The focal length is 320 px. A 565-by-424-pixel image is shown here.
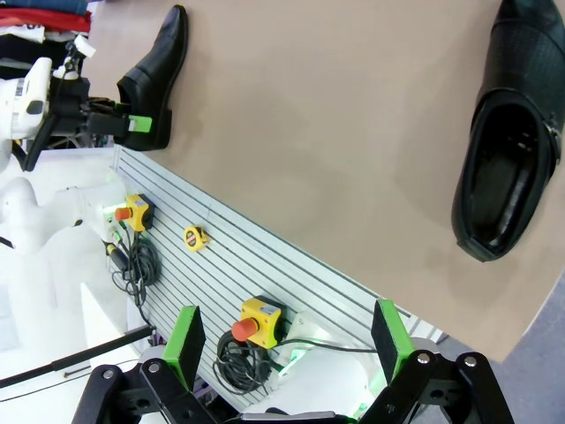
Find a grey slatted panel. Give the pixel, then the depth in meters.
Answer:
[222,266], 0.717 meters

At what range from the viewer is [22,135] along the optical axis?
345 millimetres

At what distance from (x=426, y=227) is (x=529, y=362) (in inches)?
47.32

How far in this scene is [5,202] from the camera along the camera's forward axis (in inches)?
24.75

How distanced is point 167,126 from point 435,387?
557mm

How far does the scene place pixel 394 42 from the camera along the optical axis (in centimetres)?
29.9

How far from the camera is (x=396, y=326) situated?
4.38 inches

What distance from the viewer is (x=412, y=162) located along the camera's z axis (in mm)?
312

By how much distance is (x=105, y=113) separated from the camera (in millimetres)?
409

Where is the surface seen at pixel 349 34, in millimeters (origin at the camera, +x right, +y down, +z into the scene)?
(78, -212, 327)

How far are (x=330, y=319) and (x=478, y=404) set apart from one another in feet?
1.67

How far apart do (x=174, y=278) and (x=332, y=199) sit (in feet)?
2.04

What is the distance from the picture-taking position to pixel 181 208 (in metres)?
0.78

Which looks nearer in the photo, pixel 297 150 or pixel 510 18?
pixel 510 18

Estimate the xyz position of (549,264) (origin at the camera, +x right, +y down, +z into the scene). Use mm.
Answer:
(265, 47, 236)

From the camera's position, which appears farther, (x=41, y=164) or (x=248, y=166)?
(x=41, y=164)

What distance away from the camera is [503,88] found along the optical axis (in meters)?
0.17

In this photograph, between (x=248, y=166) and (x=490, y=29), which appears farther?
(x=248, y=166)
